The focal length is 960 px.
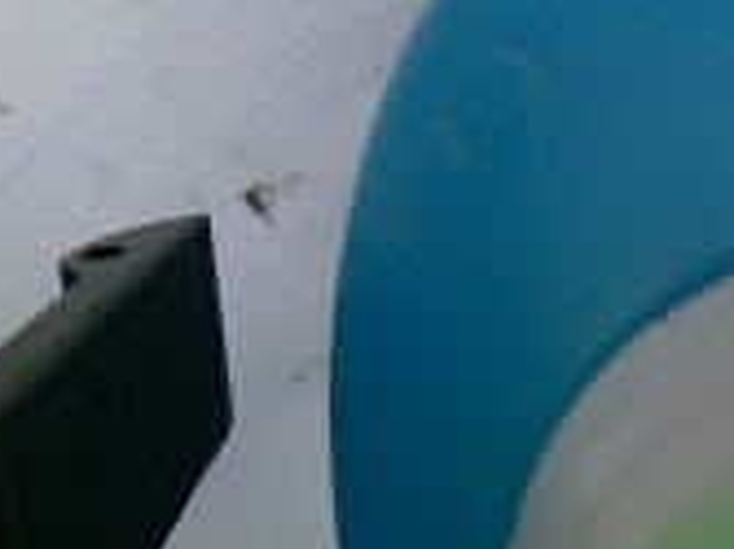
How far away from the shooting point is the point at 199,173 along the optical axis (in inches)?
8.65

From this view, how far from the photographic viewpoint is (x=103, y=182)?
22.3 centimetres

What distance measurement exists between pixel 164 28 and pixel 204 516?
11.4 cm

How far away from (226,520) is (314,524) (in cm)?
2.1

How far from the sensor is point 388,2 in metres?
0.204

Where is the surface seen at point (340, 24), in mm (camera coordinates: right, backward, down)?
(-5, -207, -54)

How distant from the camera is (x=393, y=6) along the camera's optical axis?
205mm

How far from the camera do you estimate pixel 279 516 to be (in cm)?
24.0

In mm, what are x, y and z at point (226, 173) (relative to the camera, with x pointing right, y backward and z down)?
(-30, -219, -22)

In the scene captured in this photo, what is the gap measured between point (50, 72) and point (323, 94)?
0.058 meters

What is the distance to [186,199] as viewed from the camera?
222 millimetres

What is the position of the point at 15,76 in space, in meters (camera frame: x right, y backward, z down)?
(-0.073, -0.219, -0.043)

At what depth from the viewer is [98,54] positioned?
21.6 centimetres

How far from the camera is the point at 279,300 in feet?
0.739

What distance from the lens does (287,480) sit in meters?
0.237
